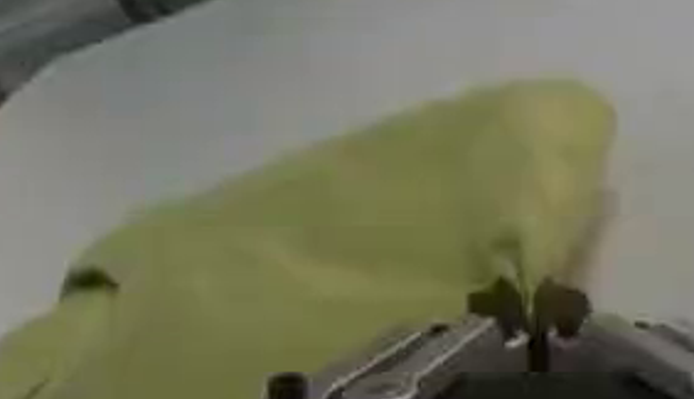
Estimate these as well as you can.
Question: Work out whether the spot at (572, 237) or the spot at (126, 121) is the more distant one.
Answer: The spot at (126, 121)

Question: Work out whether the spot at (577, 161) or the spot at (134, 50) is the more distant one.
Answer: The spot at (134, 50)

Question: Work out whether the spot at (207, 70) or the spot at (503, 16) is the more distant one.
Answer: The spot at (207, 70)

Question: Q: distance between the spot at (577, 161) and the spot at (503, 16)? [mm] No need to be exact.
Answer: 166 mm

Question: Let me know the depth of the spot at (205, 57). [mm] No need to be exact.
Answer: 601 mm

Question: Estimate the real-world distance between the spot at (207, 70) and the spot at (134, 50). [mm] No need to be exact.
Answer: 162 mm

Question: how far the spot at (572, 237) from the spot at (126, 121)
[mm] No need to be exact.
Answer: 397 mm

